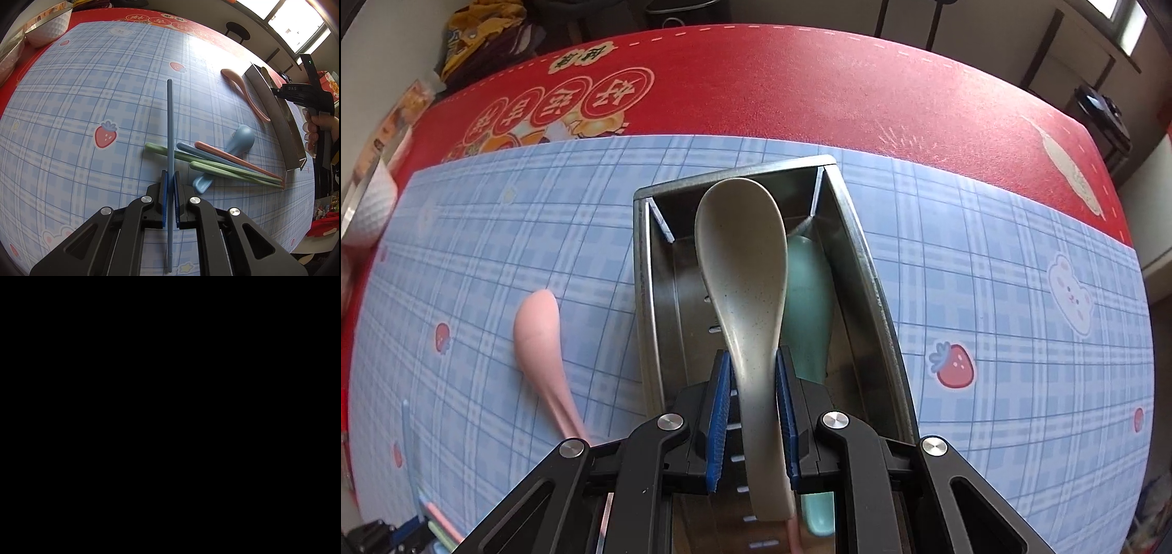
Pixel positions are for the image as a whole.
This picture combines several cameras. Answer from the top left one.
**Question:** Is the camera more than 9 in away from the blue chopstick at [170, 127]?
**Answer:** no

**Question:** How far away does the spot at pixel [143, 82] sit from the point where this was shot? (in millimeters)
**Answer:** 162 mm

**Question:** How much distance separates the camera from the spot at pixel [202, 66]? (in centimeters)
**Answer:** 21.5 cm

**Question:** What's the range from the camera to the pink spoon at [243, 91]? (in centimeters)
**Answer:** 21.4 cm

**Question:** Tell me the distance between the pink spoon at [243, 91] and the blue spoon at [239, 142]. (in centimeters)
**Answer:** 12.9 cm

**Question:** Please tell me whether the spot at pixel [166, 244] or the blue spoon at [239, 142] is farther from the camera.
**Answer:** the blue spoon at [239, 142]

